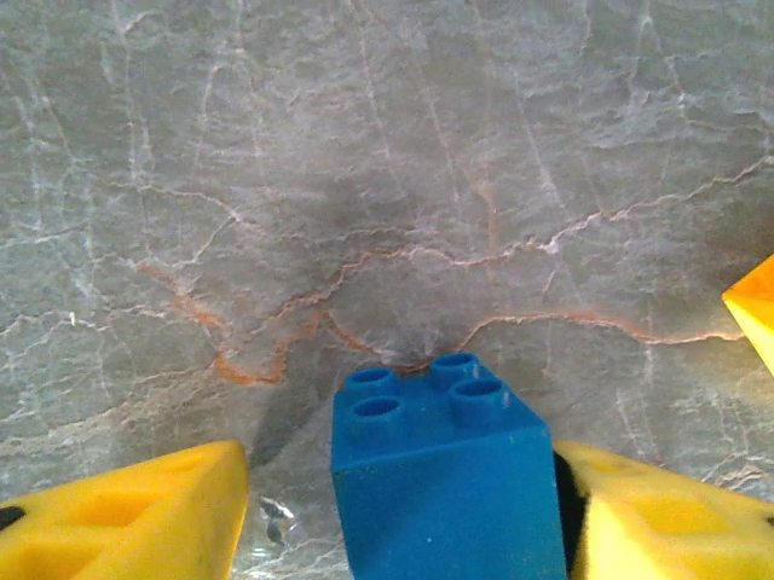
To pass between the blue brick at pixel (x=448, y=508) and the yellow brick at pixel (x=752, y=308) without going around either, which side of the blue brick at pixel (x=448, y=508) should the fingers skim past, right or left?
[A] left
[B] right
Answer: B
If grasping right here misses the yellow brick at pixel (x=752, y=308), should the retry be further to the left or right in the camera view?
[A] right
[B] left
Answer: A
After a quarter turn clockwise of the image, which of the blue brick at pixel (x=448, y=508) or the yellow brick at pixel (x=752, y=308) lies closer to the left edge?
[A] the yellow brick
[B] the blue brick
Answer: B
